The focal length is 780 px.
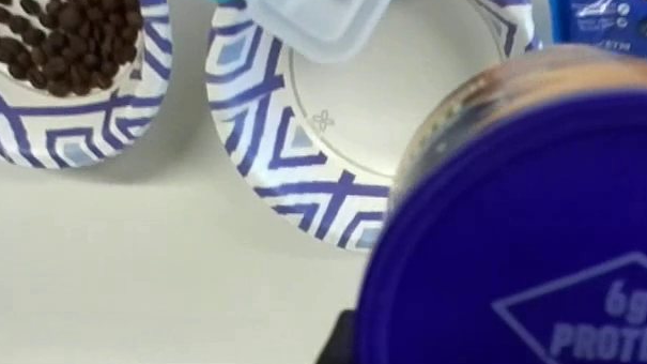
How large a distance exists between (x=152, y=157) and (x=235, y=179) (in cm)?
4.4

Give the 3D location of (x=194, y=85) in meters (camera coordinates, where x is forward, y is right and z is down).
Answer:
(0.392, -0.060, -0.045)

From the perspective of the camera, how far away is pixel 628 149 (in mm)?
111

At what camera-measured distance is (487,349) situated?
12.3 centimetres

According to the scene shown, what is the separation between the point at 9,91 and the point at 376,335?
32.9 cm

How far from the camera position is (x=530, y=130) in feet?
0.366

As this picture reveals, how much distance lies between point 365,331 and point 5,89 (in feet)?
1.077

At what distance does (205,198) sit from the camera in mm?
420

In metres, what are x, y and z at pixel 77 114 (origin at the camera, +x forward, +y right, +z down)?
(0.394, -0.114, -0.031)

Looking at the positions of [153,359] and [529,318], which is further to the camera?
[153,359]

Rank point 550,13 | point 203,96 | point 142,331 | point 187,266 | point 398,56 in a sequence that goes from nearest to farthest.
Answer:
point 550,13 → point 398,56 → point 203,96 → point 187,266 → point 142,331

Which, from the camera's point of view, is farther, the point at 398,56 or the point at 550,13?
the point at 398,56

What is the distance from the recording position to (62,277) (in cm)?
47.2

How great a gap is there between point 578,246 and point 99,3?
0.308m

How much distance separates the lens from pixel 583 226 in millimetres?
115

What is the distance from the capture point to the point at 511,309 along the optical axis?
121 millimetres

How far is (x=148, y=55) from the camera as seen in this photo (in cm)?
34.8

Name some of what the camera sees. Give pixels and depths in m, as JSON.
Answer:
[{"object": "blue-and-white patterned paper bowl", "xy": [264, 135], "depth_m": 0.365}]
